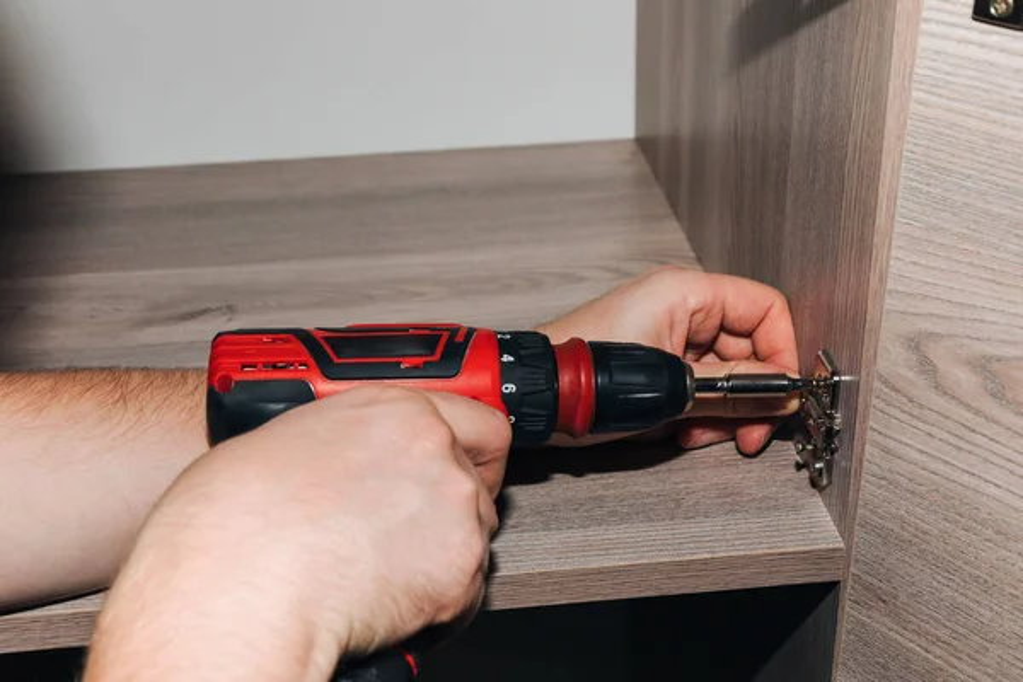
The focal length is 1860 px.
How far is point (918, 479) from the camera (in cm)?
71.2
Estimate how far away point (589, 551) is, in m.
0.769
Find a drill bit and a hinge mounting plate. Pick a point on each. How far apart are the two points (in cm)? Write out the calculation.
Drill bit: pixel (752, 386), depth ≈ 78.0 cm
Hinge mounting plate: pixel (820, 421), depth ≈ 76.5 cm
Difference in the image plane ≈ 3.0 cm
Depth difference = 78.0 - 76.5 = 1.5 cm
Distance = √(difference in the image plane² + depth difference²) = √(3.0² + 1.5²) = 3.4 cm
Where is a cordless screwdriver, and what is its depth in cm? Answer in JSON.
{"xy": [462, 370], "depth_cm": 74.2}
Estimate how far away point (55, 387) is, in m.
0.812
